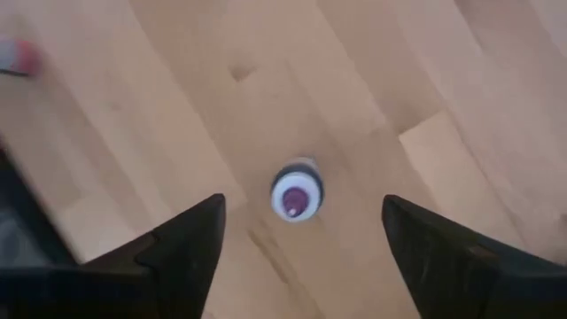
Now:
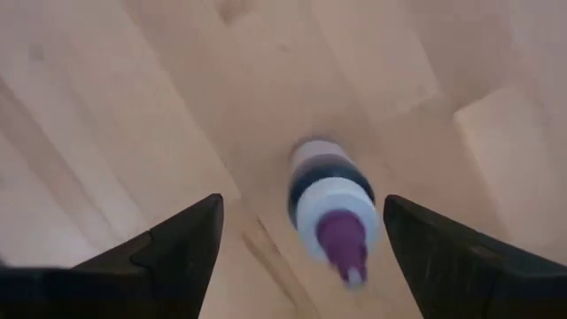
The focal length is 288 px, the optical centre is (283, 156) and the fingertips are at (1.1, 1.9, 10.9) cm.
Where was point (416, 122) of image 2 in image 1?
[371, 143]
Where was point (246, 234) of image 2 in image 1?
[252, 230]
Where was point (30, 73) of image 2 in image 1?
[109, 118]
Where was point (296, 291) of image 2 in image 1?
[292, 278]
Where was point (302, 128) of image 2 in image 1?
[288, 150]
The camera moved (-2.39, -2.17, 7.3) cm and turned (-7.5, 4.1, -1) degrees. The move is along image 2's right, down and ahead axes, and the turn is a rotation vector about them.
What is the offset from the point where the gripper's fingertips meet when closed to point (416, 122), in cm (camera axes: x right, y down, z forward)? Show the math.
Match in image 1: (371, 143)
Lens distortion: small
Without the rotation = (371, 143) rotated by (7.5, -4.1, 1) degrees = (350, 107)
Parallax in x = 350 - 416 = -66 px
Pixels from centre = 350 - 283 = 67 px
Depth = (focal length × move right - pixels from centre × move ahead) / parallax = (288 × (-2.39) - 67 × 7.3) / (-66) = (-688.32 - 489.1) / (-66) = -1177.42 / (-66) = 17.8 cm
Right of the camera = (x - centre x) × depth / focal length = (416 - 283) × 17.8 / 288 = 8.2 cm
Down from the camera = (y - centre y) × depth / focal length = (122 - 156) × 17.8 / 288 = -2.1 cm
Offset = (right, down, depth) - fingertips = (8.2, -2.1, 17.8) - (1.1, 1.9, 10.9) = (7.1, -4.0, 6.9) cm
Is that point where the fingertips would close? no
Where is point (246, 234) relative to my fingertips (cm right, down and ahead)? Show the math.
Match in image 1: (252, 230)
Lens distortion: small
Without the rotation = (252, 230) rotated by (7.5, -4.1, 1) degrees = (231, 191)
Parallax in y = 191 - 234 = -43 px
Pixels from centre = 191 - 156 = 35 px
Depth = (focal length × move down - pixels from centre × move ahead) / parallax = (288 × (-2.17) - 35 × 7.3) / (-43) = (-624.96 - 255.5) / (-43) = -880.46 / (-43) = 20.5 cm
Right of the camera = (x - centre x) × depth / focal length = (246 - 283) × 20.5 / 288 = -2.6 cm
Down from the camera = (y - centre y) × depth / focal length = (234 - 156) × 20.5 / 288 = 5.6 cm
Offset = (right, down, depth) - fingertips = (-2.6, 5.6, 20.5) - (1.1, 1.9, 10.9) = (-3.7, 3.7, 9.6) cm
Is that point where the fingertips would close? no
